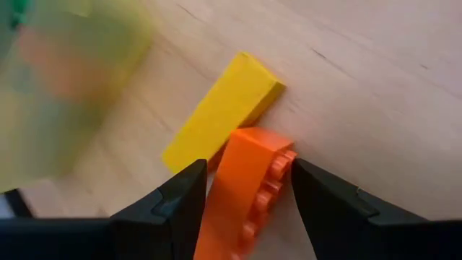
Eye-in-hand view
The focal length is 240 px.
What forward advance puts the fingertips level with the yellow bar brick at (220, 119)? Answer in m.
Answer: 0.016 m
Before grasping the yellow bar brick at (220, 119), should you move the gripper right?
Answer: no
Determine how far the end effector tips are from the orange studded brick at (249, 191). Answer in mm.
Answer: 16 mm
